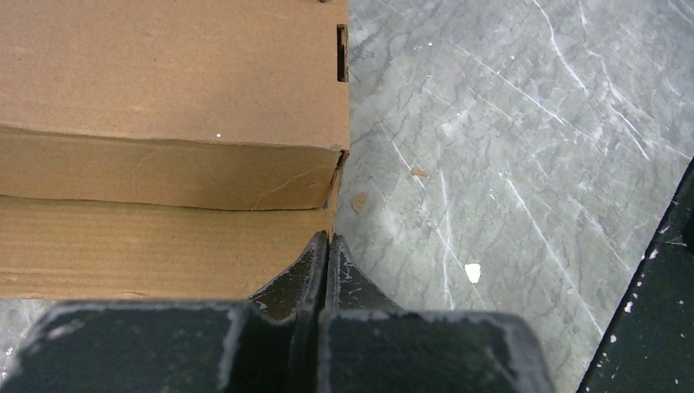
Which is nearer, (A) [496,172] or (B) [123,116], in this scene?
(B) [123,116]

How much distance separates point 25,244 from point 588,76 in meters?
0.326

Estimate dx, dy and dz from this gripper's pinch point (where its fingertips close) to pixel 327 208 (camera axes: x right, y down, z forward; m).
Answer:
(-0.003, -0.013, 0.024)

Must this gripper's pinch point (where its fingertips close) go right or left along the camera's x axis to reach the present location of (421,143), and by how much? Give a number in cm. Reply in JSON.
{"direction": "right", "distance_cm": 4.8}

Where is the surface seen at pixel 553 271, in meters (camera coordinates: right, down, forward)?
(0.110, 0.038, 0.186)

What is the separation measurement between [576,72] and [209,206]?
244 millimetres

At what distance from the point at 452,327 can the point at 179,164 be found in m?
0.125

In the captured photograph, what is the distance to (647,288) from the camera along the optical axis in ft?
0.627

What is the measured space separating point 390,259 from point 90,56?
0.148m

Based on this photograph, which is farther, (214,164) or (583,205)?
(583,205)

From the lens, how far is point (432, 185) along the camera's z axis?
0.623 ft

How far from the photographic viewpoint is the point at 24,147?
0.119 metres

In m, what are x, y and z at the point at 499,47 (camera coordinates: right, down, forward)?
(0.100, -0.099, 0.229)

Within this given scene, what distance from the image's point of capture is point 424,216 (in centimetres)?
18.4

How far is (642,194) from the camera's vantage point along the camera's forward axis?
211 mm

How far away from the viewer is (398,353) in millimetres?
31

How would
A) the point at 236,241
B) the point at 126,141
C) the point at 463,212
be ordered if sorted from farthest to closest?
1. the point at 463,212
2. the point at 236,241
3. the point at 126,141

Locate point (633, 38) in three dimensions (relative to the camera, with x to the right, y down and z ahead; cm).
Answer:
(20.8, -11.7, 25.4)

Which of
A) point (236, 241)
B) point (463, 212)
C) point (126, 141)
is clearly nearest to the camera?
point (126, 141)

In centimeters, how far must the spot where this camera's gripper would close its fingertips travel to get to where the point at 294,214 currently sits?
3.2

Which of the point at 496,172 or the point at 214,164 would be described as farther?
the point at 496,172

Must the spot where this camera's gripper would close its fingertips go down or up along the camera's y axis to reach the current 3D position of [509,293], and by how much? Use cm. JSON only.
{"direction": "down", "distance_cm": 3.1}

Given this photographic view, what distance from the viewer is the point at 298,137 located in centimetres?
12.8

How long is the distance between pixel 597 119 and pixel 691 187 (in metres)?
0.070

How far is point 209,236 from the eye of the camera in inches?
6.41

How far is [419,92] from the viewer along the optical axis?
0.207 metres

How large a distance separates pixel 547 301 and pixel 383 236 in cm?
9.1
